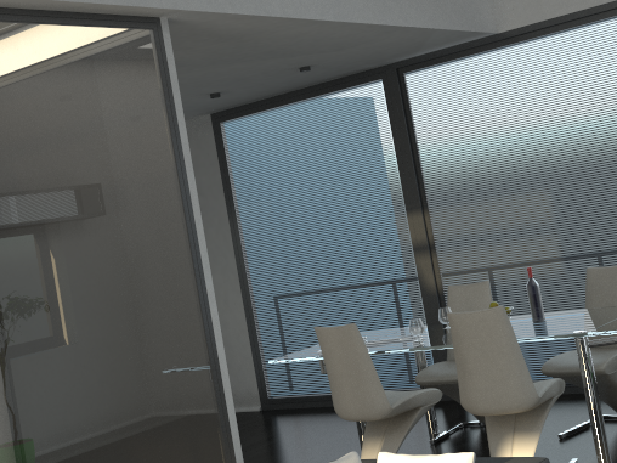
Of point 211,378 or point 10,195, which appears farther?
point 211,378

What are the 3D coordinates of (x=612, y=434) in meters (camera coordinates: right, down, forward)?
(1.81, 1.21, 6.43)

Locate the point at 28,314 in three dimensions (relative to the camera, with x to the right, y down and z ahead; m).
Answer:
(-1.17, 0.34, 4.58)

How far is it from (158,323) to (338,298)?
4.11m

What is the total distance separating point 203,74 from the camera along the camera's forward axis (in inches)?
293

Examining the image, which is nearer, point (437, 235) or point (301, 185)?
point (437, 235)

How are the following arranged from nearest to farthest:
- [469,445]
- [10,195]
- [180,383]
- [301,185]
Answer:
[10,195], [180,383], [469,445], [301,185]

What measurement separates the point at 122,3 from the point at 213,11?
0.61 meters

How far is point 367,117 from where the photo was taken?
8.70 metres

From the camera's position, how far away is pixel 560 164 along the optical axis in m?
7.74

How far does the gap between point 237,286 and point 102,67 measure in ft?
16.1

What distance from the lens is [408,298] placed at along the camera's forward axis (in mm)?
8657

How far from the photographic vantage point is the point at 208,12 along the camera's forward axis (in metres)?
5.47

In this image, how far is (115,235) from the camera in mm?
4997

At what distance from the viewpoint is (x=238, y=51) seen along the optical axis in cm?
677

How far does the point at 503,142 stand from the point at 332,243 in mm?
1832

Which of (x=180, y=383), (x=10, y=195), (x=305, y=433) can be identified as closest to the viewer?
(x=10, y=195)

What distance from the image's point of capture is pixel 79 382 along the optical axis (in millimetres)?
4735

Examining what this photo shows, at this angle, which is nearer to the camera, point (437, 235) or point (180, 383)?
point (180, 383)

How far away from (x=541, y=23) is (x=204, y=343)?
380cm

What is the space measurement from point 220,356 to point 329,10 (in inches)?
85.5

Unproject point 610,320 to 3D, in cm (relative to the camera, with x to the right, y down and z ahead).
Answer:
(166, 49, 590)

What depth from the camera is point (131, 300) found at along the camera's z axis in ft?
16.5
